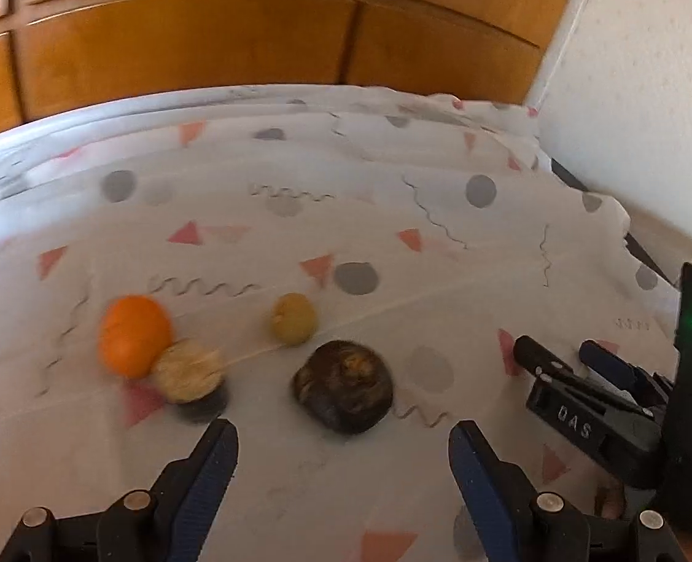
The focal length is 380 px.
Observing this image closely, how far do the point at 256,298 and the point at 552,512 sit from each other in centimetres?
18.6

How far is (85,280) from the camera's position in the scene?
195mm

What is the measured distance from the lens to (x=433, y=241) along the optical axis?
0.289 metres

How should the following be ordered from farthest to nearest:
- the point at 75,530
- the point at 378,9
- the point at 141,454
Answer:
1. the point at 378,9
2. the point at 141,454
3. the point at 75,530

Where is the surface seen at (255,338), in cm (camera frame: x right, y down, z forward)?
(-4.9, 3.0, 19.6)

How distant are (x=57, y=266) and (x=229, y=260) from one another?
0.398ft

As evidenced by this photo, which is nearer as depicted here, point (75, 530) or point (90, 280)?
point (75, 530)

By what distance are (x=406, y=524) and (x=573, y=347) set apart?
0.627 feet

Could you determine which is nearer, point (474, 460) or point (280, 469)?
point (474, 460)

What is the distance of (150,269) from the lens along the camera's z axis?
213 mm

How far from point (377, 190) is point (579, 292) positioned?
202mm

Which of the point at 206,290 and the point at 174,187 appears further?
the point at 174,187

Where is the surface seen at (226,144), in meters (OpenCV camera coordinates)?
(-0.100, -0.117, 0.293)

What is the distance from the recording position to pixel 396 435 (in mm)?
173

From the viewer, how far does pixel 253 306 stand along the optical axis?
0.692 ft

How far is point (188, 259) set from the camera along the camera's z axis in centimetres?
22.6

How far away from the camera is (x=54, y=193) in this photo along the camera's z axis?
0.734ft

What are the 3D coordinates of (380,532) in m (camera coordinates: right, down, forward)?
(0.016, 0.108, 0.136)

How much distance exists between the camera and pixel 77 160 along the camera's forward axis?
23.2 cm

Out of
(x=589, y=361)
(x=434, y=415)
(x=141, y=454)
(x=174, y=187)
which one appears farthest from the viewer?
(x=174, y=187)

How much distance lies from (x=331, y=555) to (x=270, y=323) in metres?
0.124

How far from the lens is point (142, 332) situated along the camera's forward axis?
0.151 m

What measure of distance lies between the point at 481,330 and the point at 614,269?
0.224 metres
